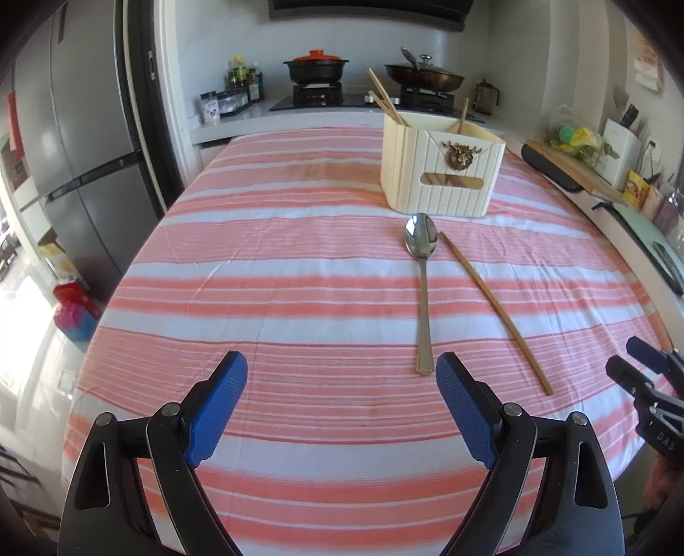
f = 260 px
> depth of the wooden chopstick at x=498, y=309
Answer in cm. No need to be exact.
around 23 cm
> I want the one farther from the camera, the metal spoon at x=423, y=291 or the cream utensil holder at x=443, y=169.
the cream utensil holder
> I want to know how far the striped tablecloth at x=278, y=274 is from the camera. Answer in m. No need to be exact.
around 0.27 m
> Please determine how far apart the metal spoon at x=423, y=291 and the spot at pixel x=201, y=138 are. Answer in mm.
around 801 mm
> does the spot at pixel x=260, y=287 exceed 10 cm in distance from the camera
yes
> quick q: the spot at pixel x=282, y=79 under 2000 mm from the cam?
yes
